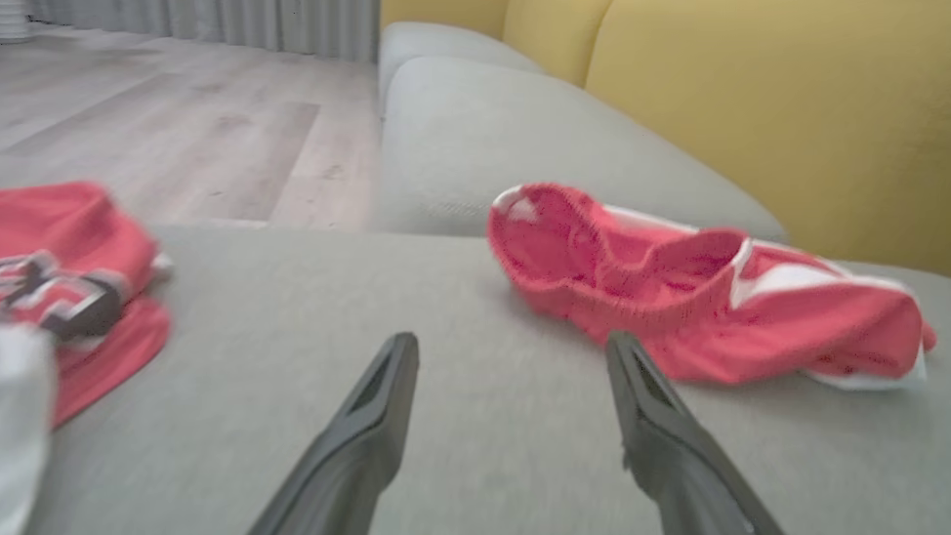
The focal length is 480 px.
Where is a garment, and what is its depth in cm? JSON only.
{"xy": [740, 308], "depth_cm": 24.5}
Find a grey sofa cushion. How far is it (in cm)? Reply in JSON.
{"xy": [944, 489], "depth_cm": 21.0}
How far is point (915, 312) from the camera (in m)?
0.219
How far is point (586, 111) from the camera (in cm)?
96.0
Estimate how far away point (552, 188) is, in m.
0.265
